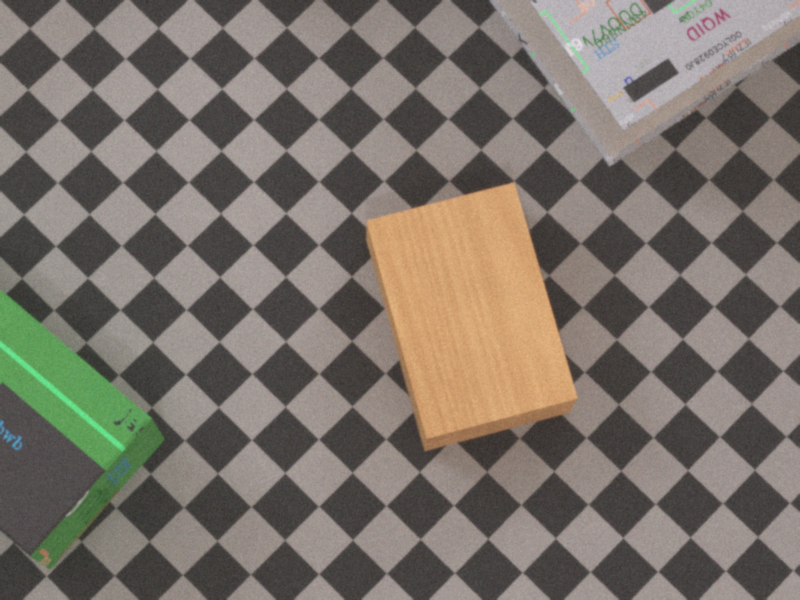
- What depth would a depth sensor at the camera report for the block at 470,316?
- 559 mm, roughly.
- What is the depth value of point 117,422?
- I'd estimate 537 mm.
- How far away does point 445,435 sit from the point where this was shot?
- Depth: 555 mm.
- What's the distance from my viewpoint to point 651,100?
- Approximately 560 mm.
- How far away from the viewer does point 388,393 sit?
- Close to 576 mm.
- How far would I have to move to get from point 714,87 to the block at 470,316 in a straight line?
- Approximately 101 mm.
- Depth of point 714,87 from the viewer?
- About 594 mm from the camera.
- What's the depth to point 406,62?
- The camera is 597 mm from point 406,62.
